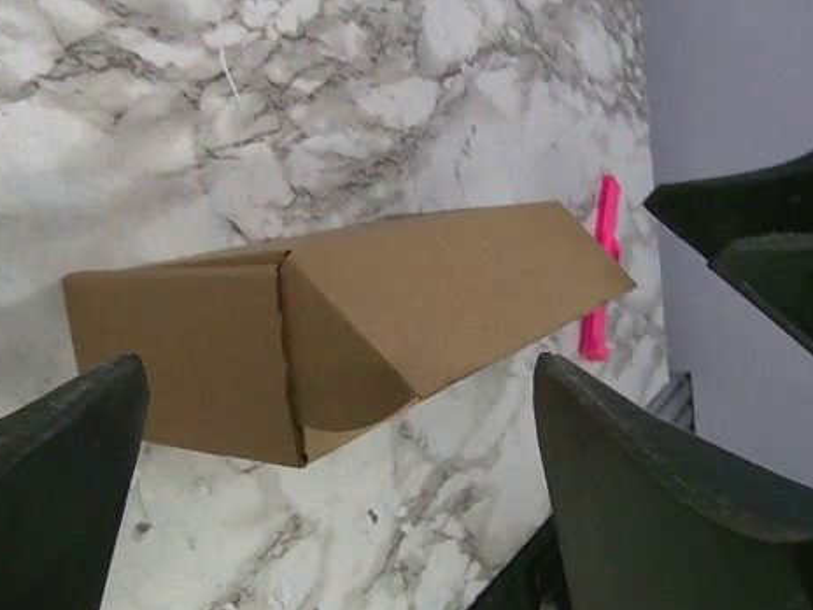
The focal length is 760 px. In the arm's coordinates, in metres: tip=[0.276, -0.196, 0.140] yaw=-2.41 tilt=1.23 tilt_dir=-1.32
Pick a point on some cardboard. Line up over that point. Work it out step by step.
Cardboard: at (296, 333)
Going straight down, the gripper lands at: (11, 368)
Offset right in the image ≈ 0.020 m
Offset up in the image ≈ 0.009 m
Image right, in the arm's axes = (cos(yaw), sin(yaw)) = (cos(-2.41), sin(-2.41)) = (-0.744, -0.668)
Image up, in the arm's axes = (-sin(yaw), cos(yaw)) = (0.668, -0.744)
Move = offset right * image right + offset up * image up = 0.020 * (-0.744, -0.668) + 0.009 * (0.668, -0.744) = (-0.009, -0.020) m
Target = tip + move = (0.276, -0.196) + (-0.009, -0.020) = (0.267, -0.216) m
Length of the move = sqrt((-0.009)^2 + (-0.020)^2) = 0.022 m
Lined up already (within 0.02 m)? 0.022 >= 0.02, so no
